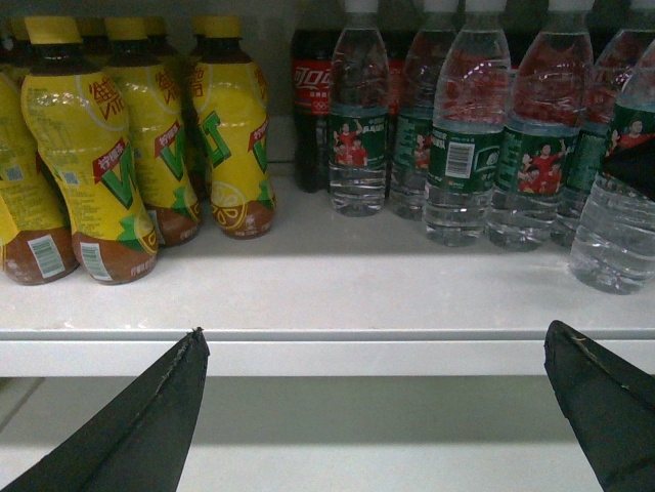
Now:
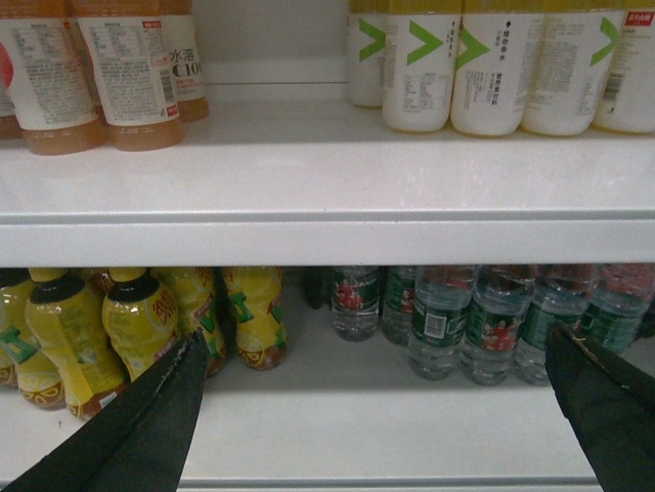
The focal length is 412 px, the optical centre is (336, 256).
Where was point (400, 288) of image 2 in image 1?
[413, 134]
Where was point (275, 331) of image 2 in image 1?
[259, 182]
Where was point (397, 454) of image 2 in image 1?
[413, 311]
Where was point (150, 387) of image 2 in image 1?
on the gripper
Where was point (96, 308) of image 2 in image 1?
[14, 95]
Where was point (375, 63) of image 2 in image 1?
out of view
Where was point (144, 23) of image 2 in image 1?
out of view
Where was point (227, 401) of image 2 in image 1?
[198, 265]
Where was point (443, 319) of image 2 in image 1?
[470, 147]
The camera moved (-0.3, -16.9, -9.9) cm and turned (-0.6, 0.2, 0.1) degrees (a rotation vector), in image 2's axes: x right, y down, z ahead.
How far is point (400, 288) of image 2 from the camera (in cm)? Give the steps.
Same point in image 1: (413, 134)
Lens distortion: small
With the camera's turn undone = (413, 134) rotated by (0.6, -0.2, -0.1) degrees = (412, 129)
Parallax in y = 129 - 288 = -159 px
Pixels from centre = 129 - 256 = -127 px
Depth = (focal length × move down - pixels from centre × move ahead) / parallax = (412 × (-16.9) - (-127) × (-9.9)) / (-159) = (-6962.8 - 1257.3) / (-159) = -8220.1 / (-159) = 51.7 cm
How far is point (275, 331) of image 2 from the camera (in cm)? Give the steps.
Same point in image 1: (259, 182)
Lens distortion: small
With the camera's turn undone = (259, 182) rotated by (0.6, -0.2, -0.1) degrees = (257, 178)
Parallax in y = 178 - 331 = -153 px
Pixels from centre = 178 - 256 = -78 px
Depth = (focal length × move down - pixels from centre × move ahead) / parallax = (412 × (-16.9) - (-78) × (-9.9)) / (-153) = (-6962.8 - 772.2) / (-153) = -7735 / (-153) = 50.6 cm
